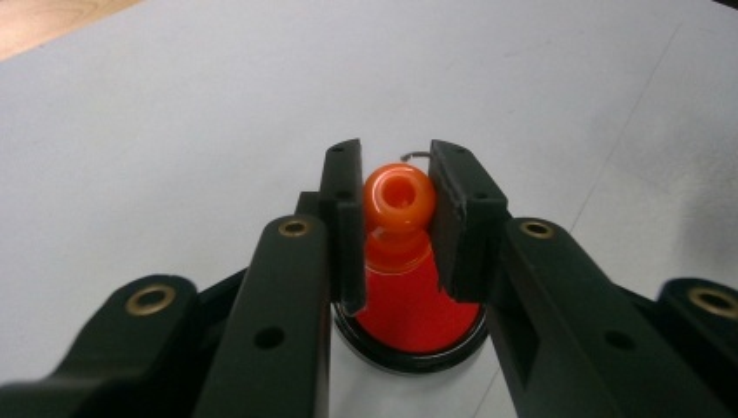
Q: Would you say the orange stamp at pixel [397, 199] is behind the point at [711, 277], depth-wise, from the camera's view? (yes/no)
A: No.
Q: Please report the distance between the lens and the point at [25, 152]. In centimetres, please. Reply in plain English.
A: Looking through the camera, the point at [25, 152] is about 17.7 cm away.
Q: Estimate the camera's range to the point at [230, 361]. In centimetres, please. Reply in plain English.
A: Measured from the camera, the point at [230, 361] is 4.7 cm away.
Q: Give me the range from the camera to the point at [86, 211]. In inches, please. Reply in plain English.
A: In this image, the depth of the point at [86, 211] is roughly 6.5 in.
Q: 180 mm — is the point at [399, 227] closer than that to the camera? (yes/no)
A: Yes.
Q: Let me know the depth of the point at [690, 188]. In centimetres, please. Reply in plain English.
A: From where the picture was taken, the point at [690, 188] is about 20.6 cm away.
